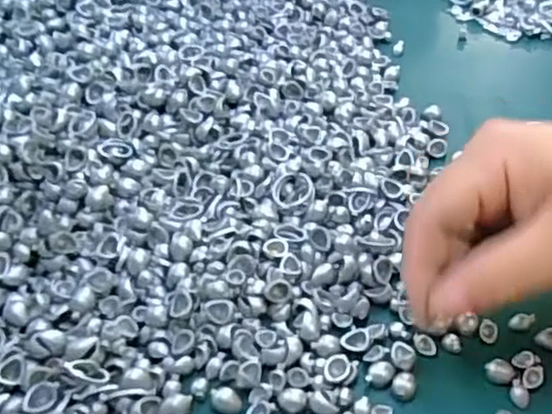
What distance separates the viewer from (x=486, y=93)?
398 mm

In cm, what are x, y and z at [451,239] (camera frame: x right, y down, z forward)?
(6.4, 1.2, 23.8)

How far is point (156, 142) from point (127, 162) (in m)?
0.019

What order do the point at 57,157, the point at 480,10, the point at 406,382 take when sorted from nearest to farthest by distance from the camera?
the point at 406,382
the point at 57,157
the point at 480,10

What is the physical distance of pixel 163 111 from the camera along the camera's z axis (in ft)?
1.238

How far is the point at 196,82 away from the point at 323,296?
15.2 centimetres

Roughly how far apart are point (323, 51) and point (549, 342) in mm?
228

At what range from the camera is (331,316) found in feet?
0.959

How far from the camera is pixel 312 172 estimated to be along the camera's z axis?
0.338m

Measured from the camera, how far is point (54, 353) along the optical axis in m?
0.284

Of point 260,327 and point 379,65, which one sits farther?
point 379,65

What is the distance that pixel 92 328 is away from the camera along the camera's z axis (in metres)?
0.298

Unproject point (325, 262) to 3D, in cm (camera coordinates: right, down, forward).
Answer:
(2.3, 2.5, 30.7)

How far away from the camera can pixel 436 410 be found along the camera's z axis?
0.263m

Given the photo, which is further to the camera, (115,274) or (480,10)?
(480,10)

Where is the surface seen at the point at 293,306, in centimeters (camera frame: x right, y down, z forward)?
(0.8, 4.3, 29.6)

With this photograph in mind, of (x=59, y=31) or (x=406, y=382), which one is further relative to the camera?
(x=59, y=31)

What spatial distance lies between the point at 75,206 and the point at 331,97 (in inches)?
5.77

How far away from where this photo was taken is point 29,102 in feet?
1.205

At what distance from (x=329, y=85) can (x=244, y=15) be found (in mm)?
98

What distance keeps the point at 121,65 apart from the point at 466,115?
19.9cm

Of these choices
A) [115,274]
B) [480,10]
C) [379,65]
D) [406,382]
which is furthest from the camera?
[480,10]

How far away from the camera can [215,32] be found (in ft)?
1.430
